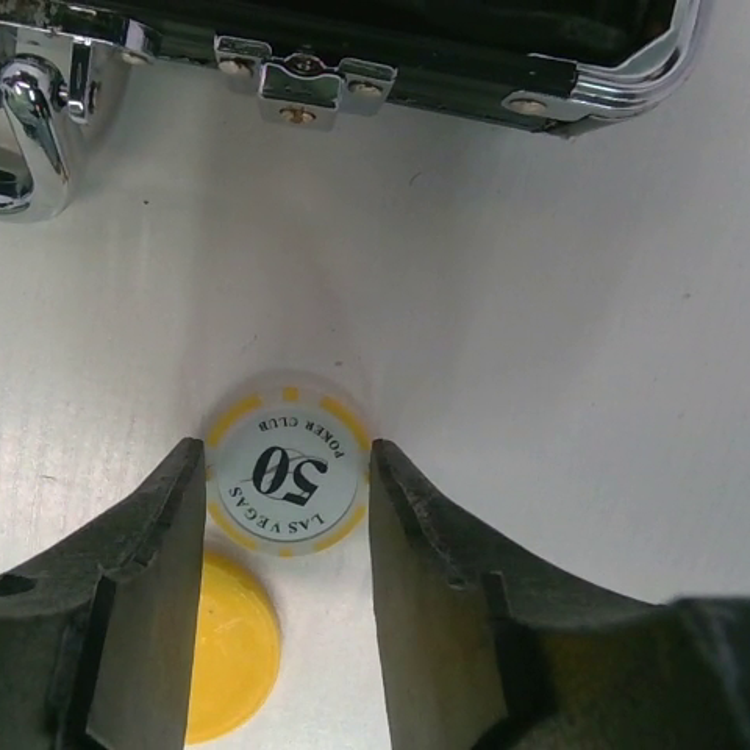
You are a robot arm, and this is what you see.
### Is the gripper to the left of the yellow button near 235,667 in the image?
No.

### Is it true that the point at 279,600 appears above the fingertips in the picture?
No.

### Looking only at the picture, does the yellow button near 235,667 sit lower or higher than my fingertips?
Lower.

